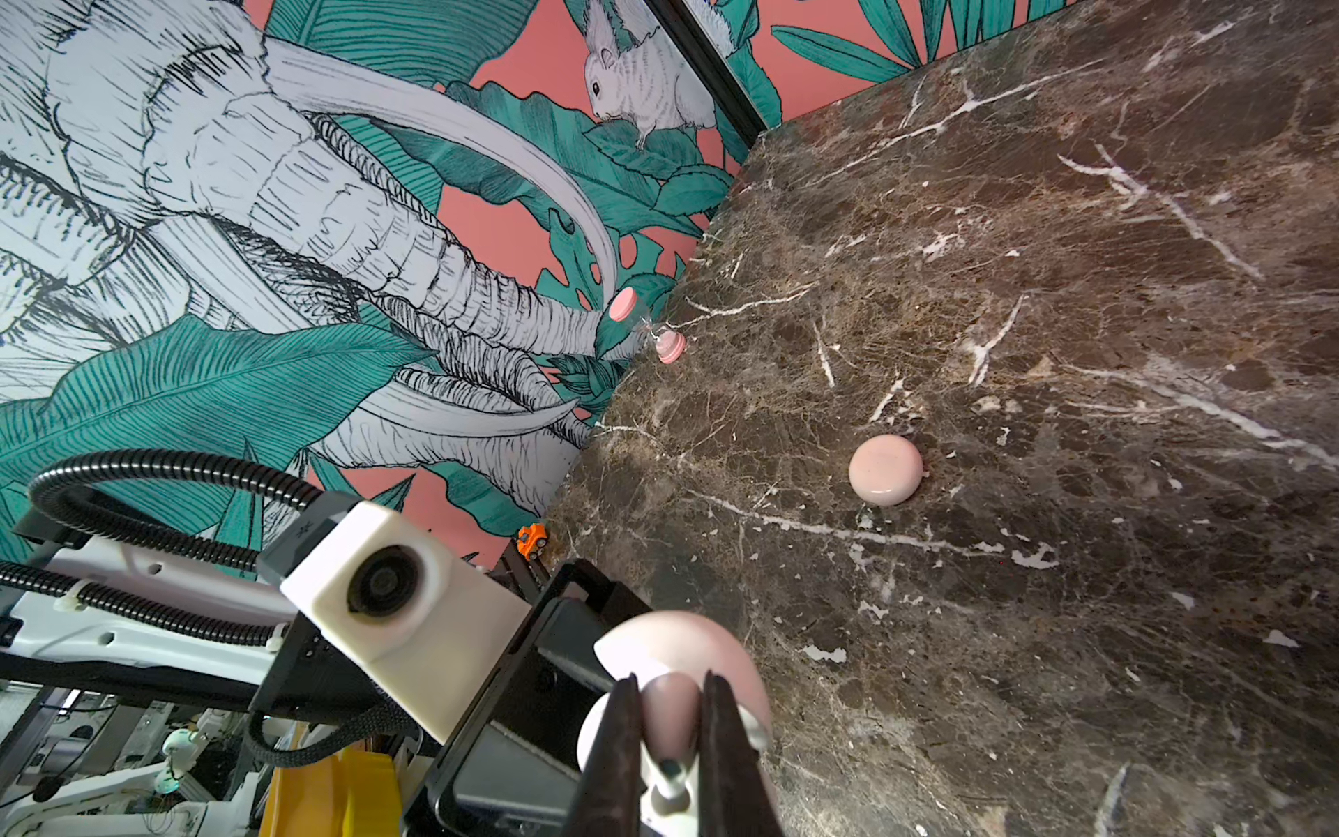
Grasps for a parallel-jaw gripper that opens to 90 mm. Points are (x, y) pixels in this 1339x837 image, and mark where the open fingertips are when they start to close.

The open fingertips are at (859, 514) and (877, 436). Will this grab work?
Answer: Yes

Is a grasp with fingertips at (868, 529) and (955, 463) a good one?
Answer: No

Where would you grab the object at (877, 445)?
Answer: [[852, 509], [930, 441]]

